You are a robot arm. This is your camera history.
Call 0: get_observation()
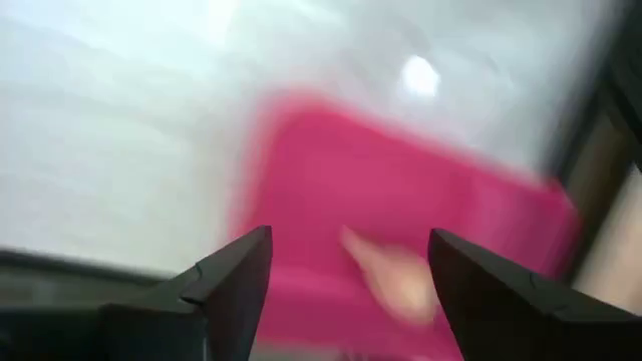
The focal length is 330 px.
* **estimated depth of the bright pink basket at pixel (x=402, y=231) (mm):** 242
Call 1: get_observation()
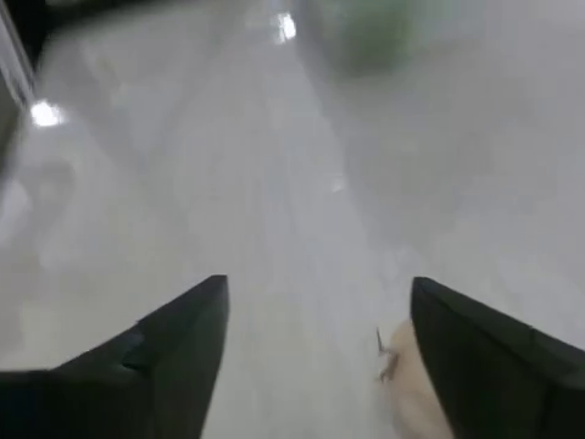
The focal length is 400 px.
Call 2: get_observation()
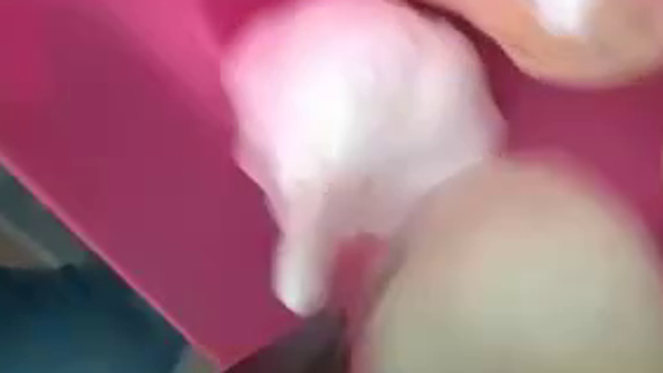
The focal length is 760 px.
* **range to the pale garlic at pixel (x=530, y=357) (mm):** 97
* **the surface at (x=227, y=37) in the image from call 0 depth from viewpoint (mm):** 188
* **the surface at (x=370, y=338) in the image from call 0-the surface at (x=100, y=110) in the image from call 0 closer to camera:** surface at (x=100, y=110) in the image from call 0
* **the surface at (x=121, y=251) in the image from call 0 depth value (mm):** 207
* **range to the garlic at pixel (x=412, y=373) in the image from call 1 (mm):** 132
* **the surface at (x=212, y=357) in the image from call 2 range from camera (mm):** 147
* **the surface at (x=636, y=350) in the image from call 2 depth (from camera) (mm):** 97
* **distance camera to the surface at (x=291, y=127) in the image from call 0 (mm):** 208
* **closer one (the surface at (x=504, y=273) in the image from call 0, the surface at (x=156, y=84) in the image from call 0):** surface at (x=504, y=273) in the image from call 0
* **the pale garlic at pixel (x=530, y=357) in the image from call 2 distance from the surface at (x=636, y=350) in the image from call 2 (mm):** 15
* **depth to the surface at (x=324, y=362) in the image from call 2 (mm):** 88
